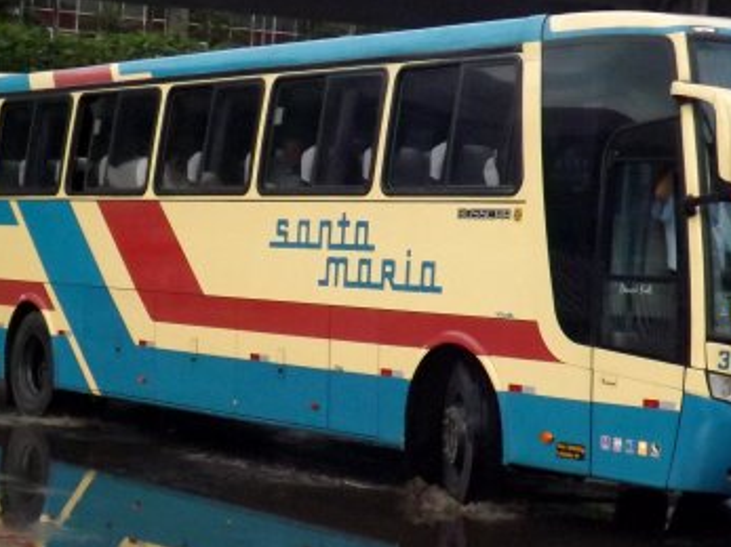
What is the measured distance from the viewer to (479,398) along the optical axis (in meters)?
12.5

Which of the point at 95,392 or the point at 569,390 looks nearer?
the point at 569,390

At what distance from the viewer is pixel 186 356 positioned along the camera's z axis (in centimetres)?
1548

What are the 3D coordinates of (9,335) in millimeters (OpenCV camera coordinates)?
(-3264, 570, 17872)

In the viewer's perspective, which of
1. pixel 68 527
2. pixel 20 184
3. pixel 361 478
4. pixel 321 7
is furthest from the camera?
pixel 321 7

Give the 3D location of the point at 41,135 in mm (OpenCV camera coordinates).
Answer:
(-2951, -1256, 17708)

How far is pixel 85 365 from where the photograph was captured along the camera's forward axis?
660 inches

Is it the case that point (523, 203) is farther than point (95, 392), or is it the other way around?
point (95, 392)

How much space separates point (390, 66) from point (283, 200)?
1.54 meters

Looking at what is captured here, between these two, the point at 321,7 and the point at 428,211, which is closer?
the point at 428,211

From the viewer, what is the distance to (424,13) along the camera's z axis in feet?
119

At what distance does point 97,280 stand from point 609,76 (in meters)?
6.27

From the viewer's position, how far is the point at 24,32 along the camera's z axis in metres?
50.4

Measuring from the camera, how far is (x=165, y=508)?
12.3 m

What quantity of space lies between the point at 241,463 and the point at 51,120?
169 inches

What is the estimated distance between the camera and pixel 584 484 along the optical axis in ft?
47.8

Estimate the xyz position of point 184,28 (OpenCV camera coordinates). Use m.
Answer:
(-5.79, -7.85, 62.10)

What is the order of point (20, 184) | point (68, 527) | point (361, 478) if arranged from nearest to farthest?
point (68, 527)
point (361, 478)
point (20, 184)

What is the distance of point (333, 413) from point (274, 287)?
1208mm

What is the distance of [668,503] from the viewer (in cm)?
1350

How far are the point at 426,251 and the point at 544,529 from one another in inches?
81.7

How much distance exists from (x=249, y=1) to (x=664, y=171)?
2524cm

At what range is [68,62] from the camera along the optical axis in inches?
1965
